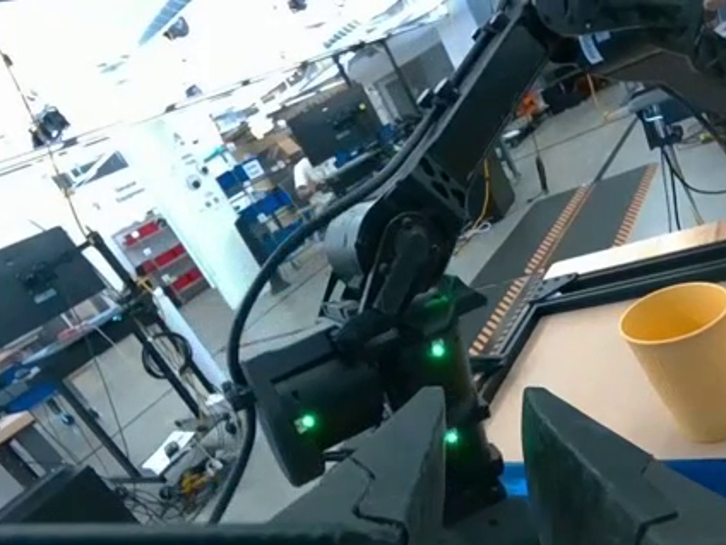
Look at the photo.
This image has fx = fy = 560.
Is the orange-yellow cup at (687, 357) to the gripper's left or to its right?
right

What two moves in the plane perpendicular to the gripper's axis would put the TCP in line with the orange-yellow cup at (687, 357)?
right: 6.8 in, down: 4.3 in

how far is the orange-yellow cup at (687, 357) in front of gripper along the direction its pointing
around 10.5 in

